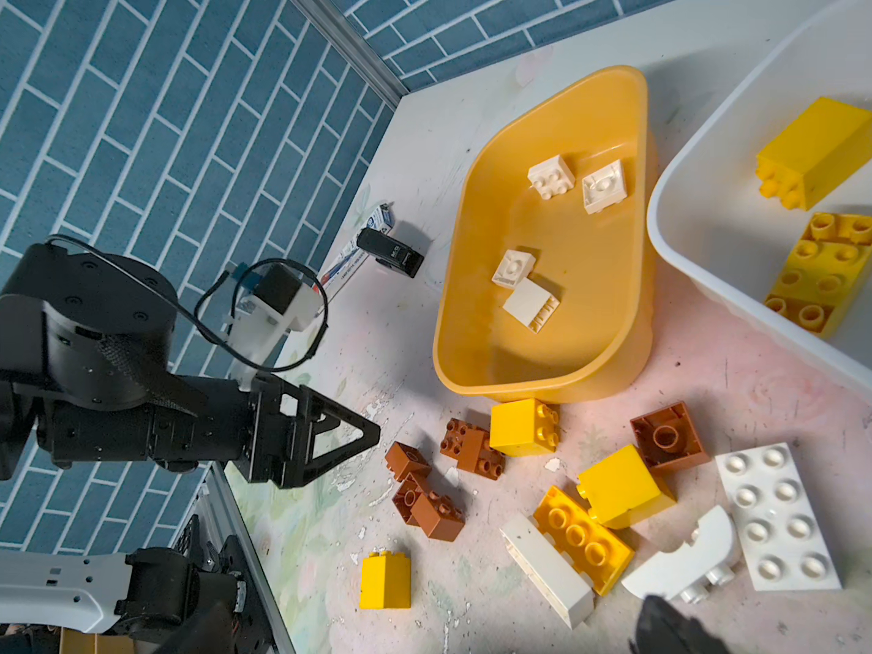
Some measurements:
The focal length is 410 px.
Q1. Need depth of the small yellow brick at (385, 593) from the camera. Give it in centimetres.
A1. 34.8 cm

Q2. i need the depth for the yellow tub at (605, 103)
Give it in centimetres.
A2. 33.4 cm

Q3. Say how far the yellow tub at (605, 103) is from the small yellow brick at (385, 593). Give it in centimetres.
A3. 41.7 cm

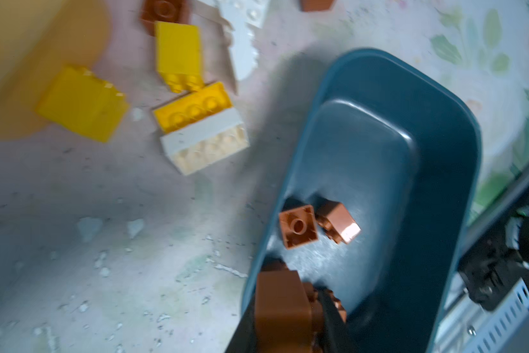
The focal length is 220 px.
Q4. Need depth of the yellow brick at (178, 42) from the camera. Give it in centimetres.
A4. 17.4 cm

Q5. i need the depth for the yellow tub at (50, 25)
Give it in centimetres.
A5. 13.5 cm

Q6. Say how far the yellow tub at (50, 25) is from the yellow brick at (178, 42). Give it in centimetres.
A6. 7.2 cm

